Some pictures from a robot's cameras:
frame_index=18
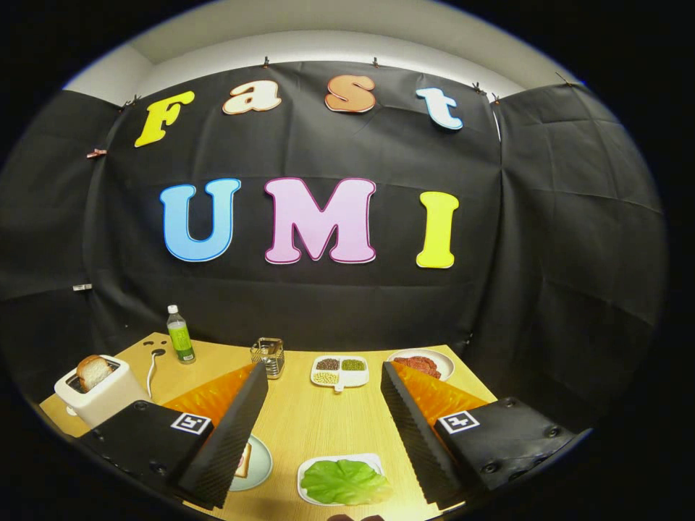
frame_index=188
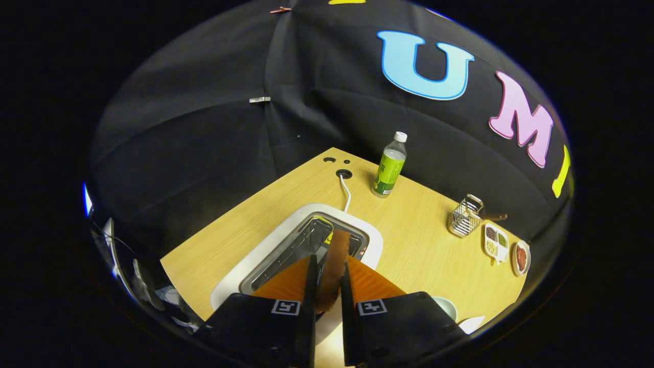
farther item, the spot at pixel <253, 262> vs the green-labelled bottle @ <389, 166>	The green-labelled bottle @ <389, 166>.
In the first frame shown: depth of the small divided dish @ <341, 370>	595 millimetres.
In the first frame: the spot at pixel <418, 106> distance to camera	727 millimetres.
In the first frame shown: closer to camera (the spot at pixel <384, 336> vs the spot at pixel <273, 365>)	The spot at pixel <273, 365>.
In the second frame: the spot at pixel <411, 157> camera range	576 millimetres.
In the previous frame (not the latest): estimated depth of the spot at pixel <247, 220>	728 millimetres.
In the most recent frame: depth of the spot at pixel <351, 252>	171 millimetres.
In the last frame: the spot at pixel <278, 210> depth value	421 millimetres.
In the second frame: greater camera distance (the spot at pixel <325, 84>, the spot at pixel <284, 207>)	The spot at pixel <325, 84>.
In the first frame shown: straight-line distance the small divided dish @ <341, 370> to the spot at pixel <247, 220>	611 millimetres.
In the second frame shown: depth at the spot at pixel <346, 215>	204 millimetres.
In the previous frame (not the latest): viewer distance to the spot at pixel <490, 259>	831 millimetres.
